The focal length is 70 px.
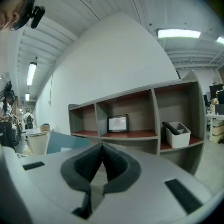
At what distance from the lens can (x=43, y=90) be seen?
137.4 cm

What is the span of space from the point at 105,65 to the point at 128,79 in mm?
258

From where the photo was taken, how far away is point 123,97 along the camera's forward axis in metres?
0.352

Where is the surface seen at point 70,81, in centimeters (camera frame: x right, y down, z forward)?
(-53.5, -40.5, 71.6)

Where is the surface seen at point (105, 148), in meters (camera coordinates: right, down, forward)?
(-0.009, 0.058, 0.095)

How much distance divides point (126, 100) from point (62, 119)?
925 mm

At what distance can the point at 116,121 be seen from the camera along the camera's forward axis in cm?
44.2

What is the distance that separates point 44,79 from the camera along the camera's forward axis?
1465 mm

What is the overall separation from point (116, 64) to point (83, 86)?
38.8 cm

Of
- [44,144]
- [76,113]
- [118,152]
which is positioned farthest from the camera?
[44,144]

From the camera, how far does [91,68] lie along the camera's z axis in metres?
0.573

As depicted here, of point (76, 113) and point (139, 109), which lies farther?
point (76, 113)

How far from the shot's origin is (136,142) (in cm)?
40.0

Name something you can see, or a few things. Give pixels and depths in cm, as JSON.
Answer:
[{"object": "shelf", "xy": [138, 132], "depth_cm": 36.6}]

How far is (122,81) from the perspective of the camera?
45.2cm

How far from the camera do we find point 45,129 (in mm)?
679

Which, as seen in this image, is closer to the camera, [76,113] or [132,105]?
[132,105]

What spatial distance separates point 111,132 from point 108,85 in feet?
1.171
